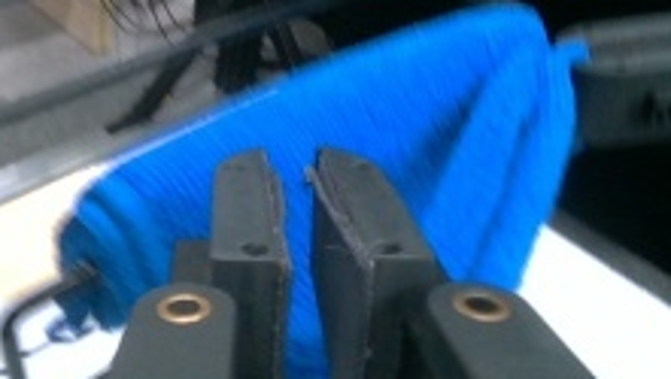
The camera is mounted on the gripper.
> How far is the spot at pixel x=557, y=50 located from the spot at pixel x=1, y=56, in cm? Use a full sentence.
distance from the spot at pixel x=557, y=50 to the spot at pixel x=1, y=56 is roughly 171.3 centimeters
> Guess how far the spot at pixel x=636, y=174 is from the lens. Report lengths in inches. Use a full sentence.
The distance between the lens and the spot at pixel x=636, y=174 is 47.4 inches.
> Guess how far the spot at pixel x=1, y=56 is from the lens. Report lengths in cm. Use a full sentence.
The estimated depth of the spot at pixel x=1, y=56 from the camera is 159.6 centimeters.
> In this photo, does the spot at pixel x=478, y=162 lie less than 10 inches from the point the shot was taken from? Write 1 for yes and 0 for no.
1
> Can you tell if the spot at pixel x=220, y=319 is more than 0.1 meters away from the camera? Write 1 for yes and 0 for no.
0
